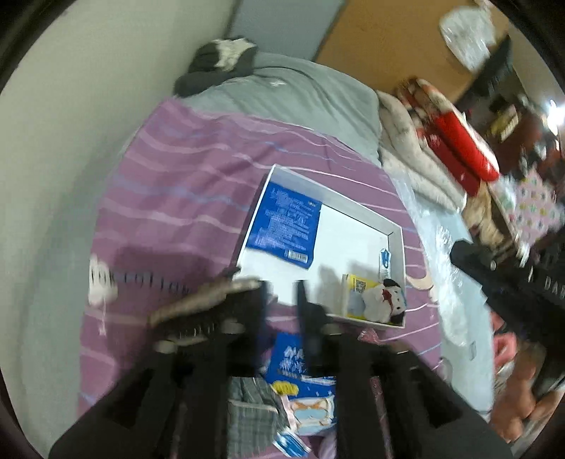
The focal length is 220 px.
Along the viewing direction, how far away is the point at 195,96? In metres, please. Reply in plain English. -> From where the picture was taken, the point at 195,96 is about 0.403 meters away.
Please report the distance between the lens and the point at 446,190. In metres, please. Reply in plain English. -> The point at 446,190 sits 0.746 meters from the camera.
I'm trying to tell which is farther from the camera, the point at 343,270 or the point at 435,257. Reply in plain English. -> In terms of distance to the camera, between the point at 343,270 and the point at 435,257 the larger belongs to the point at 435,257.
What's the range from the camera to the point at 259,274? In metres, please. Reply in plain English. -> The point at 259,274 has a depth from the camera of 0.269 meters.
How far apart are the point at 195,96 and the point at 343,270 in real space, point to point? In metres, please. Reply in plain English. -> The distance of the point at 195,96 from the point at 343,270 is about 0.483 meters.
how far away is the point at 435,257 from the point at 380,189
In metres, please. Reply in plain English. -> A straight line from the point at 380,189 to the point at 435,257 would be 0.258 meters long.
